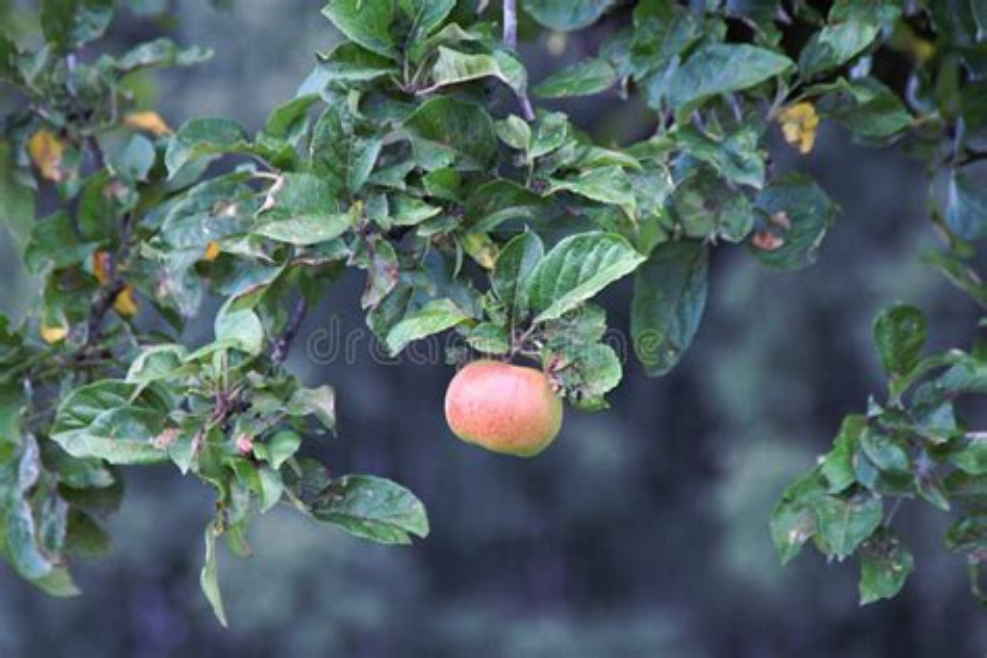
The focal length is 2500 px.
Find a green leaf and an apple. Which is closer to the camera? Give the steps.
Green leaf: pixel (669, 302), depth ≈ 154.3 cm
Apple: pixel (502, 407), depth ≈ 131.4 cm
Compare the depths: 131.4 < 154.3
Closer: apple
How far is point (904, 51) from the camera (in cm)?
179.5
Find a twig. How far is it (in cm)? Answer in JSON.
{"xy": [290, 332], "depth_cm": 146.6}
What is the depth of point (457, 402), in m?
1.340
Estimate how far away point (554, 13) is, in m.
1.544
